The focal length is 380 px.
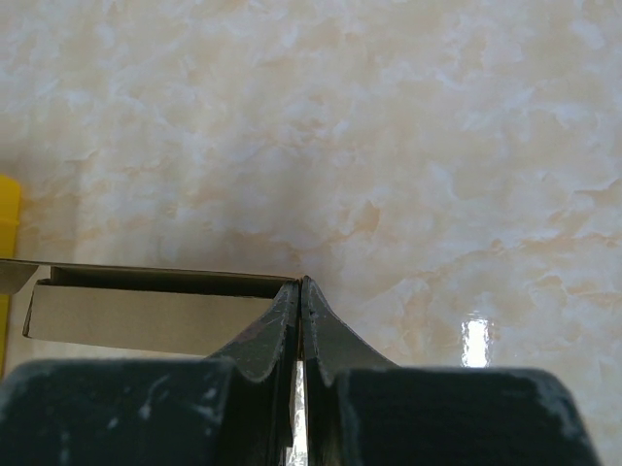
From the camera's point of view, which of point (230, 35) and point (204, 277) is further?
point (230, 35)

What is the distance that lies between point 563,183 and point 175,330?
0.233 m

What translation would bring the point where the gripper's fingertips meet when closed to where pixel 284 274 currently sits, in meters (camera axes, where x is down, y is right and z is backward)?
(0.004, -0.013, -0.095)

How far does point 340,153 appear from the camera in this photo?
0.832 ft

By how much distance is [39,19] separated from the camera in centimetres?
31.6

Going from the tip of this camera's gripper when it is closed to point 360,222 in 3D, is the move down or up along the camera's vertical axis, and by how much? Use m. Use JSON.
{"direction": "up", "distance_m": 0.029}

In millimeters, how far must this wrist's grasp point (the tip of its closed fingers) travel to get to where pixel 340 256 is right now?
94

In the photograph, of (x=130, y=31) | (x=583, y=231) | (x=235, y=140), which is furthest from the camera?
(x=130, y=31)

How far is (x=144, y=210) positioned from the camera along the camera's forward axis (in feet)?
0.876

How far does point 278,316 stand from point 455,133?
0.641 feet

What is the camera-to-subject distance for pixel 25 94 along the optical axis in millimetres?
303

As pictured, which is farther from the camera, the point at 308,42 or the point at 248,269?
the point at 308,42

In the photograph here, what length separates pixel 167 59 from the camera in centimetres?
28.9

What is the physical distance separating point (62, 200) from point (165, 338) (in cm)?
18.3

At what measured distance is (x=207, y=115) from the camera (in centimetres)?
27.4

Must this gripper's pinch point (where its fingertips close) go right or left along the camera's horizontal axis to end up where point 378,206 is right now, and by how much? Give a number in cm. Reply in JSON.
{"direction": "right", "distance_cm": 4.7}

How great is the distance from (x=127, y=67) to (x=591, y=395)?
1.239 ft

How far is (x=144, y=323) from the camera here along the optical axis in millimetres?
163

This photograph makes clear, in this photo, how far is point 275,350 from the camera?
0.081 meters

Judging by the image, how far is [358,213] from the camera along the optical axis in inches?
9.61

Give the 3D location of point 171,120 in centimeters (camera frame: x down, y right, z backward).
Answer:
(-8.5, -10.2, -27.8)

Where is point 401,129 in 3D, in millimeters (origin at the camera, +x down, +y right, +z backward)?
(-70, 60, -251)

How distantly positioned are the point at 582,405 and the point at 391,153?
180 mm

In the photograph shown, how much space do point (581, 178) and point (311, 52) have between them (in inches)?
7.67

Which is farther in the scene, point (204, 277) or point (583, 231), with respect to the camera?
point (583, 231)

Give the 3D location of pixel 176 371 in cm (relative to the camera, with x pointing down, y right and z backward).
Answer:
(1.2, -1.2, -3.3)

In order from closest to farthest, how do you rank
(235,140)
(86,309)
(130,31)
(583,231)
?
(86,309) < (583,231) < (235,140) < (130,31)
